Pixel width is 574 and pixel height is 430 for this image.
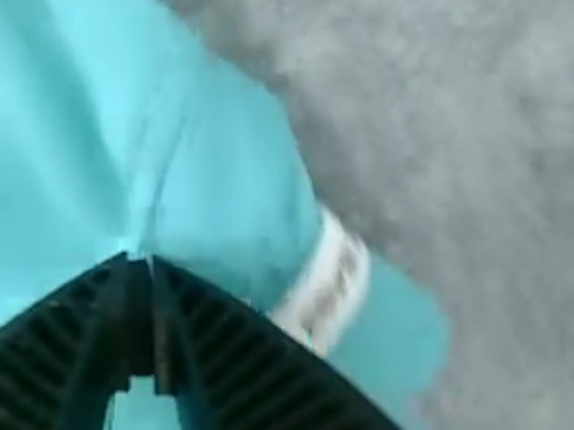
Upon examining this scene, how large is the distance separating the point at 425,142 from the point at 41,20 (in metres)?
0.063

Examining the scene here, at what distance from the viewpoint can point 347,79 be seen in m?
0.134

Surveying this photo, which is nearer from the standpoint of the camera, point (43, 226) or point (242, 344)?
point (242, 344)

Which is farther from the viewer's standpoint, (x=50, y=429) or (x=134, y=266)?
(x=134, y=266)

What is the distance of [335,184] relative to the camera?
0.465ft

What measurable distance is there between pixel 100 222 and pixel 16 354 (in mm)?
32

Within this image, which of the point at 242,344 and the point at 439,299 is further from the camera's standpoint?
the point at 439,299

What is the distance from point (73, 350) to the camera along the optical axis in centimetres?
10.8

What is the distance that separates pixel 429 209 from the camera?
146 mm

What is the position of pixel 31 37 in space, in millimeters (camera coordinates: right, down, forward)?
(-37, -26, 121)

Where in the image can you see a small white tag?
(324, 281)

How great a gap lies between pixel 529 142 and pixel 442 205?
0.017 meters

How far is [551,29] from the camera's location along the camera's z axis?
0.135 m

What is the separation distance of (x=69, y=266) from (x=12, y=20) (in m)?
0.039

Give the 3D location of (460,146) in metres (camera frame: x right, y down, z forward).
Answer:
(0.028, -0.011, 0.142)

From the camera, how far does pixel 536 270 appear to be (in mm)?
155

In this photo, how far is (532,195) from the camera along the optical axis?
148 millimetres

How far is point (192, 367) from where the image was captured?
10.8 centimetres
